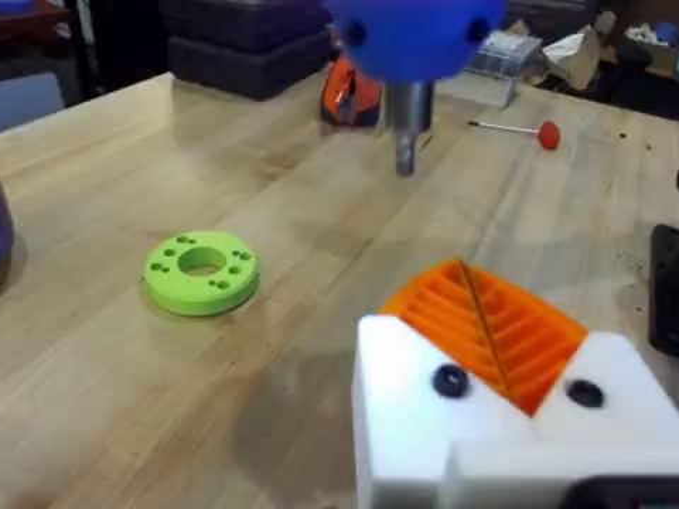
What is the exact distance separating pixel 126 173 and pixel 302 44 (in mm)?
369

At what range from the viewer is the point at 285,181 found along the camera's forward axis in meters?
0.566

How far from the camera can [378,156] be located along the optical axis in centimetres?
63.9

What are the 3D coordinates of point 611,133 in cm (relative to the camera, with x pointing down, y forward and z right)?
(-18.0, 77.1, 40.5)

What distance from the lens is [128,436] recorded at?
30.6 centimetres

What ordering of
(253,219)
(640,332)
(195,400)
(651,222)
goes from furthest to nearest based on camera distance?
(651,222), (253,219), (640,332), (195,400)

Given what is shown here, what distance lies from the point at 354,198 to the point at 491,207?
0.497 feet

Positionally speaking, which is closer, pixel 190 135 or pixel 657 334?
pixel 657 334

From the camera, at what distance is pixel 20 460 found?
288 mm

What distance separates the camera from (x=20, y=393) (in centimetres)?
32.2

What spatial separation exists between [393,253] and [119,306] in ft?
0.784

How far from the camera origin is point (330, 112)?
2.252 ft

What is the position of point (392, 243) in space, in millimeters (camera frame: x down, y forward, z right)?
(-10, 492, 51)

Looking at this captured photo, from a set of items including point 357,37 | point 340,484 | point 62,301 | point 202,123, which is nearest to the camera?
point 357,37

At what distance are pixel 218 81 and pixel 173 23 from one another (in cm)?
9.9

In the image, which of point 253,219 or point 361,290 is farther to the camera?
point 253,219

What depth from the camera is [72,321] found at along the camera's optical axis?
0.374 metres

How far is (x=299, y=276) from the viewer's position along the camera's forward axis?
44.0 cm

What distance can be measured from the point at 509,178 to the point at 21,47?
9.833 feet

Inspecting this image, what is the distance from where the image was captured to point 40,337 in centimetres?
36.0

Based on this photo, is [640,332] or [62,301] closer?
[62,301]

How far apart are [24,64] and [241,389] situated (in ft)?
9.293

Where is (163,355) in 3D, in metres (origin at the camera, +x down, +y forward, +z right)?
(0.071, 0.358, -0.123)
